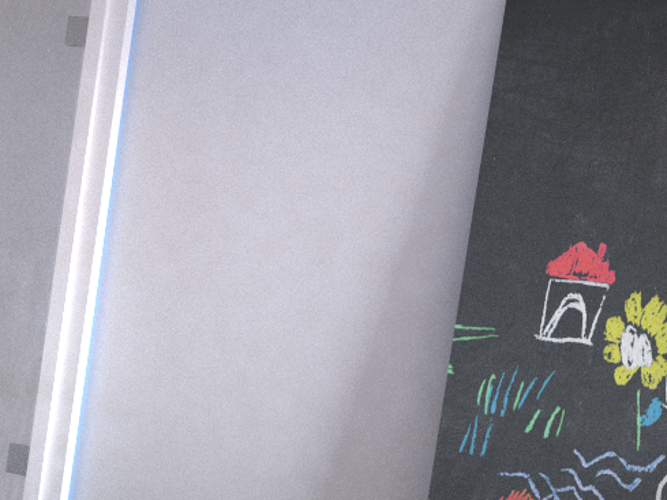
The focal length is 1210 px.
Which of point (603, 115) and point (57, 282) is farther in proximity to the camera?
point (57, 282)

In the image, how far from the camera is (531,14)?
378 centimetres

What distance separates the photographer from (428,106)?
12.8ft

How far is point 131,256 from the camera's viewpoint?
4.16 m

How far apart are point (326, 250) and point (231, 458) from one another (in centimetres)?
76

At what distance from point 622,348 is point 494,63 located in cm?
98

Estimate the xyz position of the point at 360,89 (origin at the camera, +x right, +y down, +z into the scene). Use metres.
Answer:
(0.09, -0.52, 3.97)

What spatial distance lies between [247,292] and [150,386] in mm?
476

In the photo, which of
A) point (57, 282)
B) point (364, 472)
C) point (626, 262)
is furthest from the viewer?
point (57, 282)

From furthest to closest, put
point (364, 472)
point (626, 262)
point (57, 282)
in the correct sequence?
1. point (57, 282)
2. point (364, 472)
3. point (626, 262)

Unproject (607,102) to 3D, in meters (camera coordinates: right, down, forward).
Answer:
(0.80, -0.43, 3.66)

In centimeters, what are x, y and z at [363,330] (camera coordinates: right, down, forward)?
(9, 26, 389)

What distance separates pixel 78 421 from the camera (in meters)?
4.11

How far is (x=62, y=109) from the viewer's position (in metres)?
4.16

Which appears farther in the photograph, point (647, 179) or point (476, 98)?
point (476, 98)

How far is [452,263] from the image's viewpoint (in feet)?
12.5

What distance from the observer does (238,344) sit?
401 cm

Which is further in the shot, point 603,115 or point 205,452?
point 205,452

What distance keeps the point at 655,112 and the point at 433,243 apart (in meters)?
0.76

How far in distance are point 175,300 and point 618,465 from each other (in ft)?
5.07

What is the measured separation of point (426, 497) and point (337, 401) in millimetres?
413

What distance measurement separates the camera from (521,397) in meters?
3.56

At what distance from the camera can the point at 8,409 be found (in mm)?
4112
